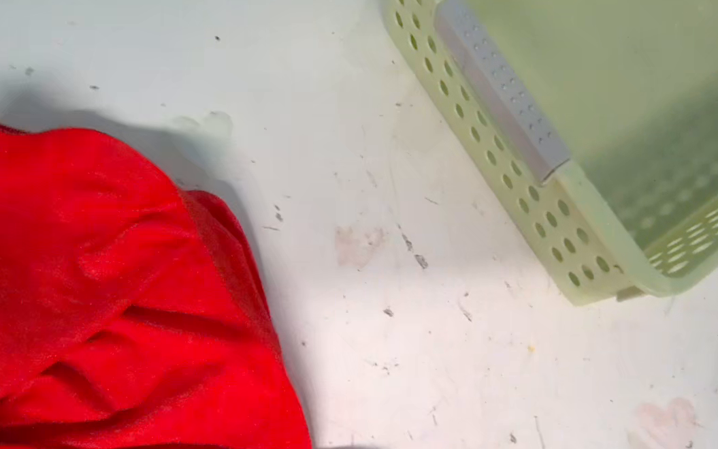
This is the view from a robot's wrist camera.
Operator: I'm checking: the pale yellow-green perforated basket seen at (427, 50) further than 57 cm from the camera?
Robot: No
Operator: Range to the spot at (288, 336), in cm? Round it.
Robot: Approximately 24 cm
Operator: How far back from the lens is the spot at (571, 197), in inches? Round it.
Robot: Approximately 7 in
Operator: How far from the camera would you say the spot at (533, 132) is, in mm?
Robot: Approximately 188 mm
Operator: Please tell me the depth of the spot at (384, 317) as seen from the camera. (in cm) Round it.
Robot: Approximately 25 cm
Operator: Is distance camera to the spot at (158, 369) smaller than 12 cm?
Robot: No
